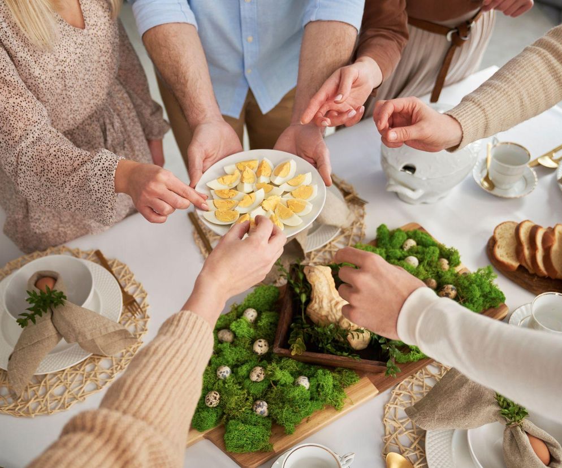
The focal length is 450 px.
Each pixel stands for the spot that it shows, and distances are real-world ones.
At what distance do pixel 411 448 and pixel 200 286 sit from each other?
0.57 meters

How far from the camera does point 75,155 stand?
1104 mm

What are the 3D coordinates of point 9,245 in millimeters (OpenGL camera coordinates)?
(-888, -38, -1464)

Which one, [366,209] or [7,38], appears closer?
[7,38]

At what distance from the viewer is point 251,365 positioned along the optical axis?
1.03 meters

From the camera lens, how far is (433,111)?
3.84ft

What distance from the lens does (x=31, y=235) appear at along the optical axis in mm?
1403

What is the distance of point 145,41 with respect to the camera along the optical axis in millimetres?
1400

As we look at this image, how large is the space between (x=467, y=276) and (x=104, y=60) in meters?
1.21

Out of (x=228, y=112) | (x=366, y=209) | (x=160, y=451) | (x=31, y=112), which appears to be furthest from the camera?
(x=228, y=112)

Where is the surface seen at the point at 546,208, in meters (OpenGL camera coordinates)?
(0.83, 0.08, -1.39)

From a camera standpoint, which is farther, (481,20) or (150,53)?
(481,20)

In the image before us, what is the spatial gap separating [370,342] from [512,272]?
49 cm

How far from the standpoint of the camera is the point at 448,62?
1671mm

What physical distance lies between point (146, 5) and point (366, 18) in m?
0.72

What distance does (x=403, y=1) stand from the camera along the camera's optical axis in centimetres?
149

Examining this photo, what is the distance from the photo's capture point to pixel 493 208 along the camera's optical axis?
4.59 feet

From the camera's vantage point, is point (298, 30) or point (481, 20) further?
point (481, 20)

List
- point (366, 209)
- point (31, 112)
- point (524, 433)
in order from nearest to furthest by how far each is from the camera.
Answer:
point (524, 433) → point (31, 112) → point (366, 209)

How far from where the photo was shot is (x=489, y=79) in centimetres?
127

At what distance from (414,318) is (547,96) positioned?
33.7 inches

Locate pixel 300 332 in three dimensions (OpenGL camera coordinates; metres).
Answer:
(0.05, -0.23, -1.05)

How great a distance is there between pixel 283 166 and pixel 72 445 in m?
0.84
